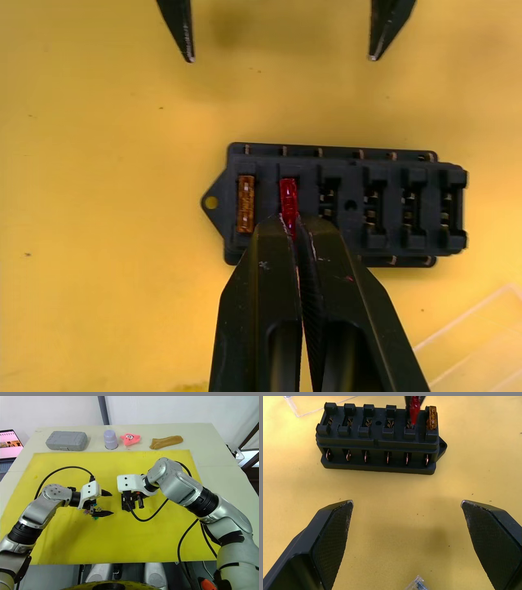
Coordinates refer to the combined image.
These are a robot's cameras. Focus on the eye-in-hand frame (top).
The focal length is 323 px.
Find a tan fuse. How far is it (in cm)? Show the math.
Pixel: (244, 202)
Edges: (244, 175), (244, 233)
Apparent span = 233 − 175 = 58 px
Physical span ≈ 1.9 cm
Depth = focal length × physical span ÷ apparent span = 323 × 1.9 ÷ 58 = 10.6 cm
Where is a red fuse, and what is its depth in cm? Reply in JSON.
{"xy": [288, 201], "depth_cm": 10.6}
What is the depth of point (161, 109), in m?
0.13
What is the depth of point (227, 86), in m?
0.14
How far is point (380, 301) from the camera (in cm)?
6.3
